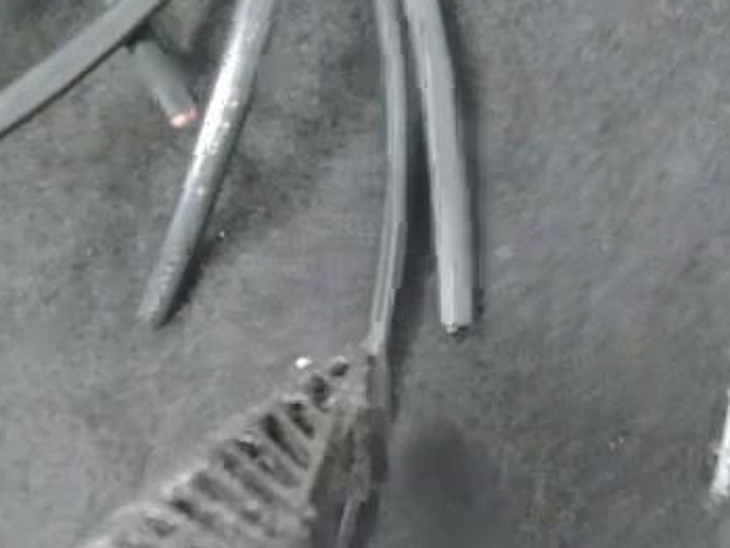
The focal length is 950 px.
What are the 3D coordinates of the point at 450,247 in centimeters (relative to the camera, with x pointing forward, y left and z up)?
(13.5, -1.2, 0.4)

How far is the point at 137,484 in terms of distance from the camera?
145mm

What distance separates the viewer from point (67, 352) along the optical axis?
149mm

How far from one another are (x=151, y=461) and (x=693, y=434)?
0.258 feet

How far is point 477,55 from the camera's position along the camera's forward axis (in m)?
0.139

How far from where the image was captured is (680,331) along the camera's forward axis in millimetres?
130

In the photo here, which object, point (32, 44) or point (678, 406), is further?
point (32, 44)

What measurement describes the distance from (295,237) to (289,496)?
2.06 inches

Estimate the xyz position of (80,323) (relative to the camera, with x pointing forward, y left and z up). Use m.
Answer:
(0.149, 0.043, -0.007)

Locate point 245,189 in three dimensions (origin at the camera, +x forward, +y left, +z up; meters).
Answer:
(0.145, 0.018, 0.013)

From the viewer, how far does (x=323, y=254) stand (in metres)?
0.142

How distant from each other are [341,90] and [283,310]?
34 mm

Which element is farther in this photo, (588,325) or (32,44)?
(32,44)

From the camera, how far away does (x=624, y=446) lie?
131mm

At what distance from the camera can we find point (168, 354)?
0.146 m

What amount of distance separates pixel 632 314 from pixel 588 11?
4.5cm

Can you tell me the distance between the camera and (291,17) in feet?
0.478

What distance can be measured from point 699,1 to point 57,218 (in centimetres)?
10.2

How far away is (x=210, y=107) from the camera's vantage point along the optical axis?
0.483ft

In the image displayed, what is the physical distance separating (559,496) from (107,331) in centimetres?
7.1
